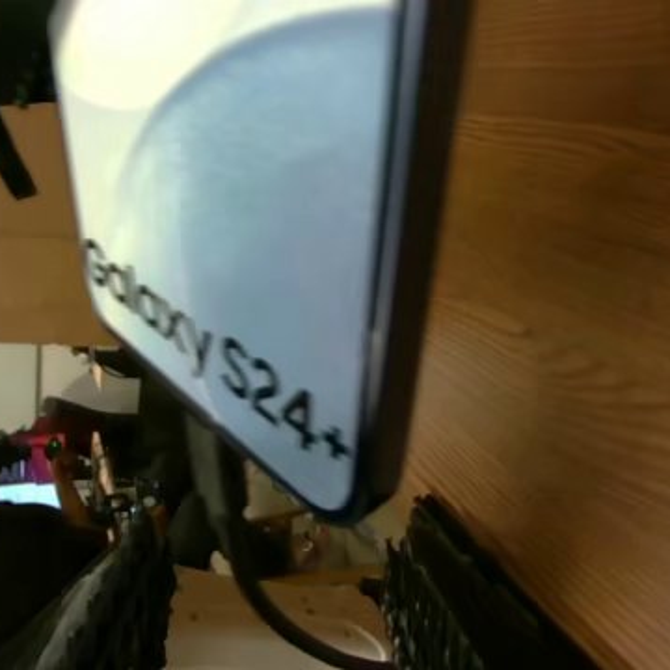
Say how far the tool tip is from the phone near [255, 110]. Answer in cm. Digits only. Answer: 6.6
